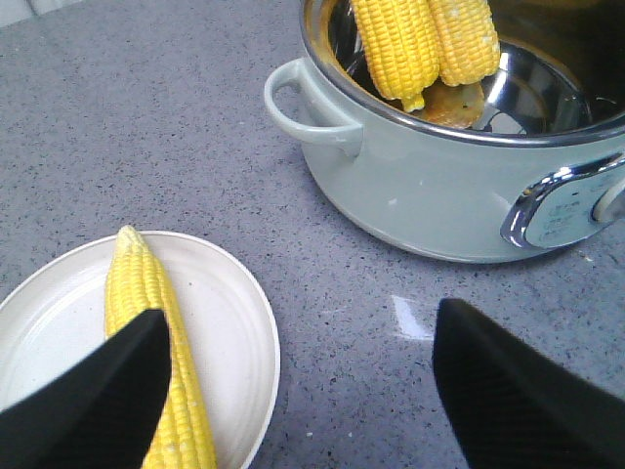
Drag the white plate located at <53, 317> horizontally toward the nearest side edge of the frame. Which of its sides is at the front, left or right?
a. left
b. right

a. left

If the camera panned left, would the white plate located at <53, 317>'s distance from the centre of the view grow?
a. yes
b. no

b. no

